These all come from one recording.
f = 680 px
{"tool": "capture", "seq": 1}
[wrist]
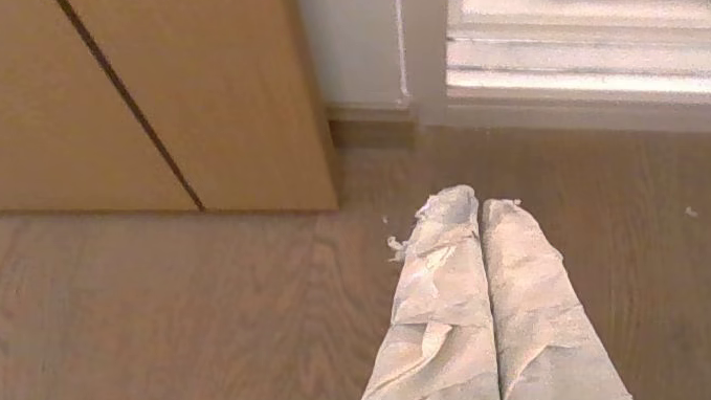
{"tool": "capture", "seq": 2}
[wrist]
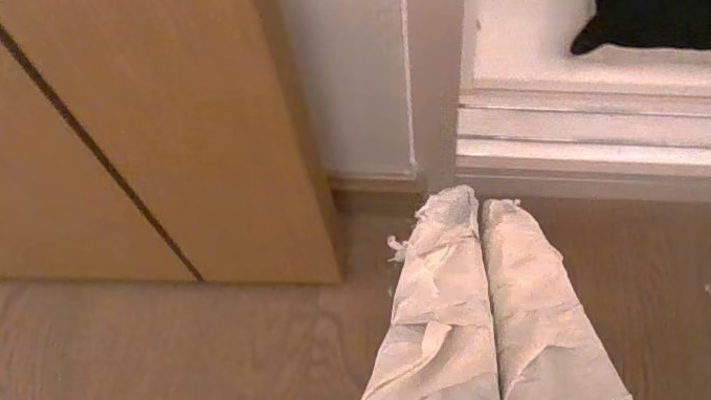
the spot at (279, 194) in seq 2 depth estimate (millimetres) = 572
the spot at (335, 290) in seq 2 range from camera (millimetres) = 762
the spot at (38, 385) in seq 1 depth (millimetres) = 739
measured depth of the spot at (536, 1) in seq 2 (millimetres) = 833
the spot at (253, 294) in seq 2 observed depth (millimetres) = 770
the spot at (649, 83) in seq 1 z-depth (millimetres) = 766
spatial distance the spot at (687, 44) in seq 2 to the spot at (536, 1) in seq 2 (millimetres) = 197
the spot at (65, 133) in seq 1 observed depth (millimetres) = 657
